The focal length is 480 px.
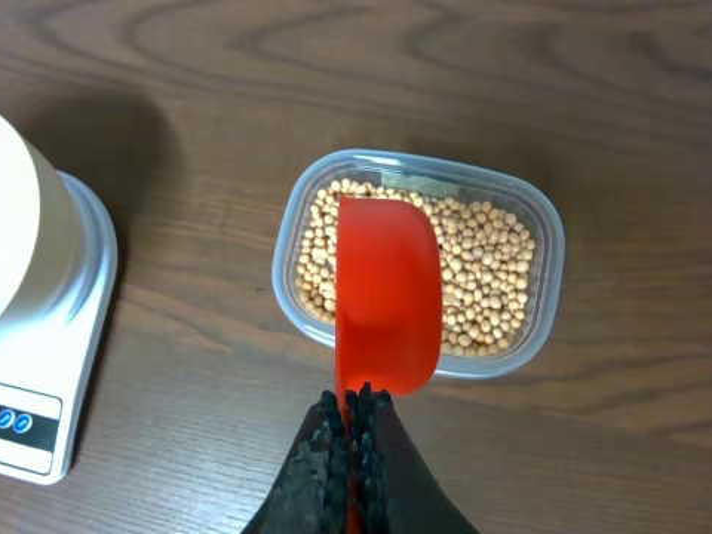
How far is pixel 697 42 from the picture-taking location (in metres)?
0.36

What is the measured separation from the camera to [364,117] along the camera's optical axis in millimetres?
370

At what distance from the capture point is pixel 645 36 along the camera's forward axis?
1.203ft

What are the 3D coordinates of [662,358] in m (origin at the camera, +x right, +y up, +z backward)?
(0.203, -0.061, -0.326)

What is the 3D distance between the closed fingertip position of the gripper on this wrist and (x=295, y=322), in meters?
0.18

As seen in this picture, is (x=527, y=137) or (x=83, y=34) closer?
(x=527, y=137)

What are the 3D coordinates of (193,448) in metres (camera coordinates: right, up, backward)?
(-0.115, -0.129, -0.336)

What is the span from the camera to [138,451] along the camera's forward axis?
1.110 feet

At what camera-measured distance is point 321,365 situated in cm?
34.0

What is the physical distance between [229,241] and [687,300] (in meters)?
0.32

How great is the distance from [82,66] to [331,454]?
0.44 metres

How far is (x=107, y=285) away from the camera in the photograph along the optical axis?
13.52 inches

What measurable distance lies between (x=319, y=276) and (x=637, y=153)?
24.8cm

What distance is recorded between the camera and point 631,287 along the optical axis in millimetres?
335

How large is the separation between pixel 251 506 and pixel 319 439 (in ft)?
0.94

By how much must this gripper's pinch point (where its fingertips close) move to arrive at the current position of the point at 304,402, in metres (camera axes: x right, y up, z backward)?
(-0.032, -0.061, -0.241)

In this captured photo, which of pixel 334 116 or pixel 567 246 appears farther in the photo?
pixel 334 116

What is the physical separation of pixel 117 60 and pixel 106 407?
0.926ft

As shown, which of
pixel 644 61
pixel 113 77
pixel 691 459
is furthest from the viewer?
pixel 113 77

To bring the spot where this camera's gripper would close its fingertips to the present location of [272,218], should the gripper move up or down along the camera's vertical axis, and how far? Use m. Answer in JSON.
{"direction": "up", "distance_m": 0.071}

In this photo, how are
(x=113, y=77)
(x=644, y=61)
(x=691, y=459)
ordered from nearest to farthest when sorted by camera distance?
(x=691, y=459) → (x=644, y=61) → (x=113, y=77)

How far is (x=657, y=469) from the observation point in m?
0.31

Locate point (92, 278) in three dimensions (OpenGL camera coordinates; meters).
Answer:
(-0.187, -0.008, -0.333)

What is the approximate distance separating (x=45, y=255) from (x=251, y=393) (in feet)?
0.52

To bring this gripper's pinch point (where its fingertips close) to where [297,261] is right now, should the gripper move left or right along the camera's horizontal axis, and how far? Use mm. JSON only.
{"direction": "left", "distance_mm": 32}

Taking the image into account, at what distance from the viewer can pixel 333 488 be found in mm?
67

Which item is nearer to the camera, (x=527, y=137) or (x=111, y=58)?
(x=527, y=137)
